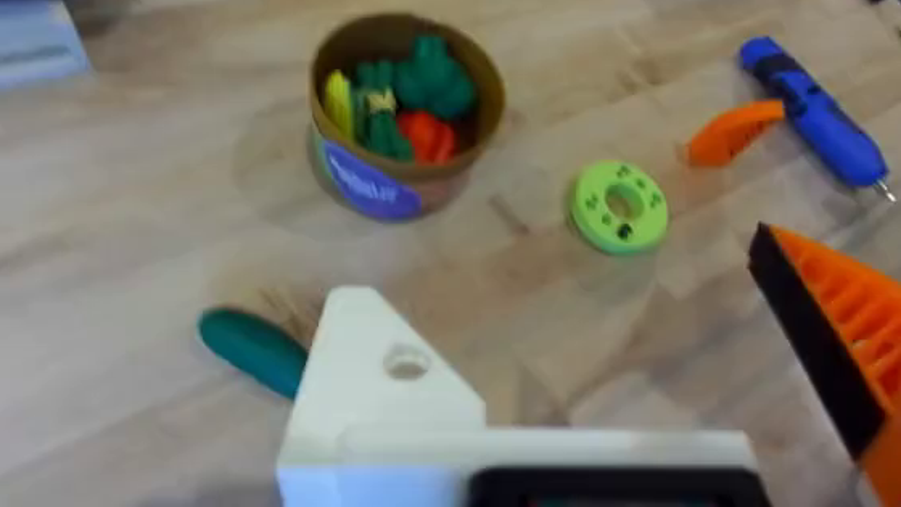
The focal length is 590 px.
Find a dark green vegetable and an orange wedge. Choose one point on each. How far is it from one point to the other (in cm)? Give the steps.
Dark green vegetable: at (253, 350), depth ≈ 36.6 cm
Orange wedge: at (734, 129), depth ≈ 55.0 cm
Gap across the image ≈ 41.5 cm
Depth gap = 55.0 - 36.6 = 18.4 cm
Straight-line distance = sqrt(gap across the image^2 + depth gap^2) = sqrt(41.5^2 + 18.4^2) = 45.4 cm
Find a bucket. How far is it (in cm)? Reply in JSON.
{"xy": [398, 113], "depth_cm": 45.1}
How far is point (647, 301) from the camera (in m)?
0.501
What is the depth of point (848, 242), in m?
0.604
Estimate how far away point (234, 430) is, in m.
0.369
